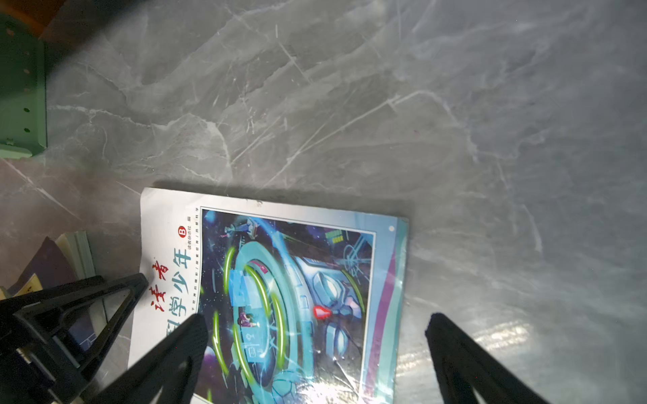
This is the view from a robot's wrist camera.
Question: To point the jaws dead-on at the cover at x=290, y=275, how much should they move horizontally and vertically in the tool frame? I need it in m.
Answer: left by 0.018 m; down by 0.046 m

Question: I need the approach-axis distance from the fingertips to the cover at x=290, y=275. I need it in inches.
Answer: approx. 2.9 in

